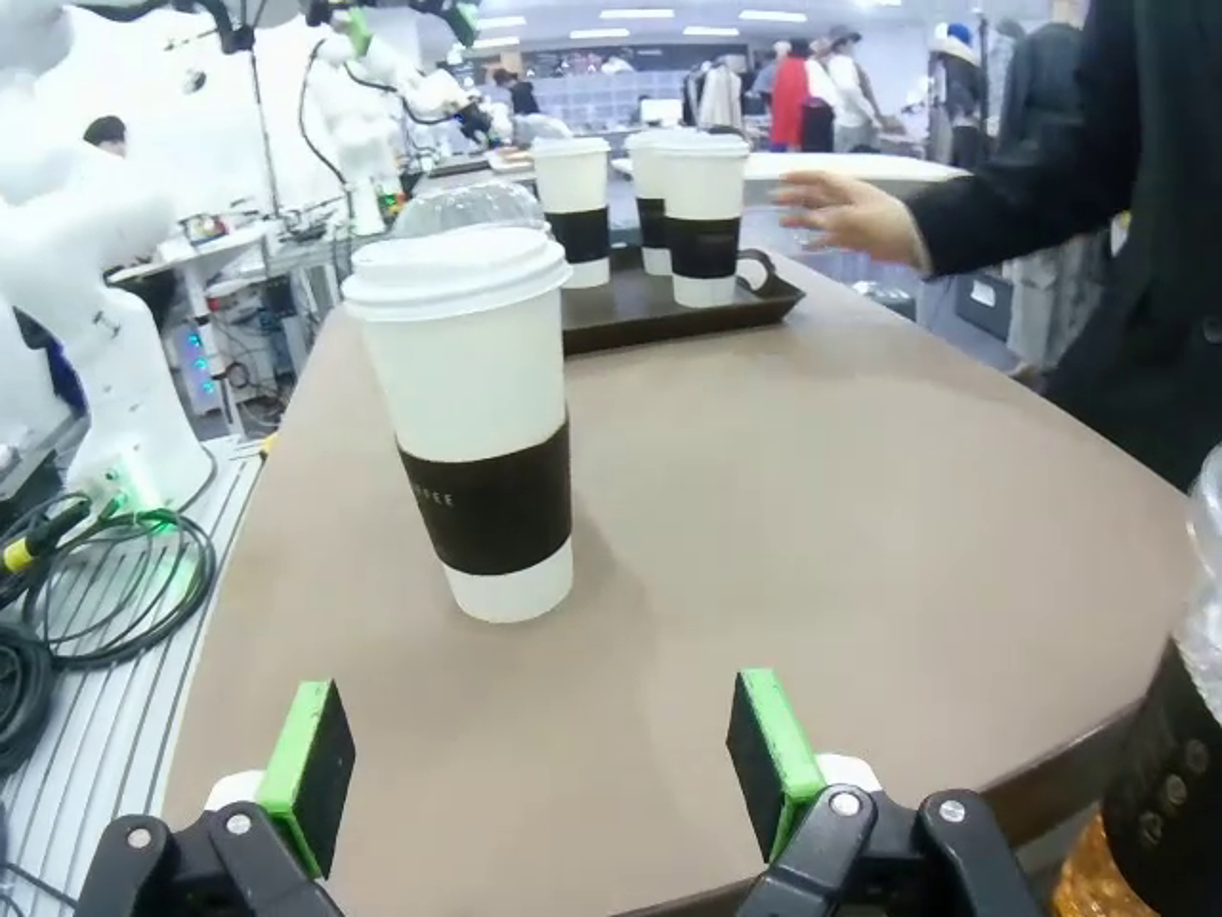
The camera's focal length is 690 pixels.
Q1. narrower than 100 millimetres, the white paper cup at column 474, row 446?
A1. Yes.

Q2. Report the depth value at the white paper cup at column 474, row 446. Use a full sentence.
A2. From where the picture was taken, the white paper cup at column 474, row 446 is about 260 millimetres away.

